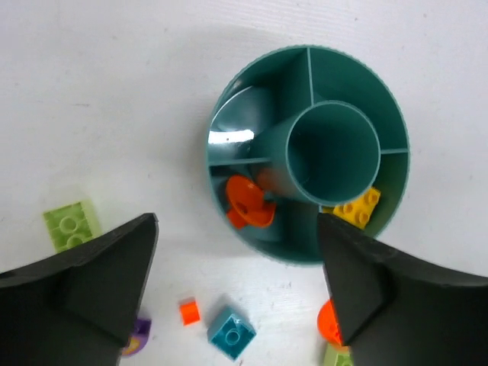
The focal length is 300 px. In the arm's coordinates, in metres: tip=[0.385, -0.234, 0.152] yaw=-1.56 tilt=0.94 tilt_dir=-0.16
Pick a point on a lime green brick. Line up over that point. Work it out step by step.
Lime green brick: pixel (72, 224)
Where the gripper would land: (222, 215)
Offset right in the image ≈ -0.111 m
Offset up in the image ≈ -0.010 m
Image right, in the arm's axes = (cos(yaw), sin(yaw)) = (cos(-1.56), sin(-1.56)) = (0.011, -1.000)
Image up, in the arm's axes = (-sin(yaw), cos(yaw)) = (1.000, 0.011)
Move = offset right · image right + offset up · image up = -0.111 · (0.011, -1.000) + (-0.010) · (1.000, 0.011) = (-0.011, 0.111) m
Goal = tip + move = (0.385, -0.234) + (-0.011, 0.111) = (0.374, -0.123) m
Distance to move = √((-0.011)² + 0.111²) = 0.112 m
Already lined up (within 0.02 m)? 0.112 ≥ 0.02, so no
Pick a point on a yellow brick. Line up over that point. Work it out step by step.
Yellow brick: pixel (356, 213)
Where the gripper would land: (222, 215)
Offset right in the image ≈ 0.104 m
Offset up in the image ≈ -0.001 m
Image right, in the arm's axes = (cos(yaw), sin(yaw)) = (cos(-1.56), sin(-1.56)) = (0.011, -1.000)
Image up, in the arm's axes = (-sin(yaw), cos(yaw)) = (1.000, 0.011)
Move = offset right · image right + offset up · image up = 0.104 · (0.011, -1.000) + (-0.001) · (1.000, 0.011) = (0.000, -0.104) m
Goal = tip + move = (0.385, -0.234) + (0.000, -0.104) = (0.385, -0.338) m
Distance to move = √(0.000² + (-0.104)²) = 0.104 m
Already lined up (within 0.02 m)? 0.104 ≥ 0.02, so no
